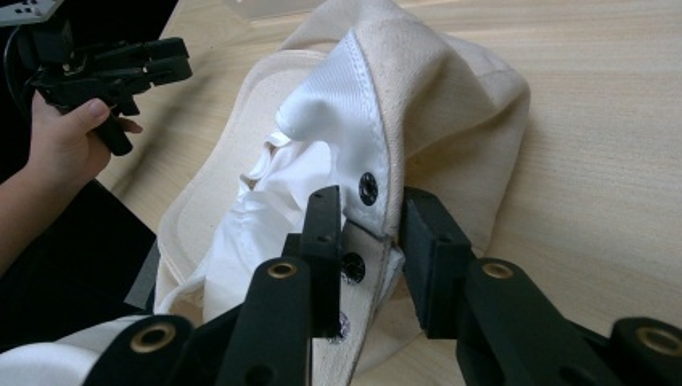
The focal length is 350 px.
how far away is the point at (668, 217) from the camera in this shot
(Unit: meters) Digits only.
0.126
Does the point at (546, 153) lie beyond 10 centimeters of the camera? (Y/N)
Y
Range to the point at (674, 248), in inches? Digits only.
4.8
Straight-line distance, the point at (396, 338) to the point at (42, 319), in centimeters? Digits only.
46.1
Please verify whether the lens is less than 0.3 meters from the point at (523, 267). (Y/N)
Y
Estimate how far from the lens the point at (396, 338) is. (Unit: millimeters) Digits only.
160
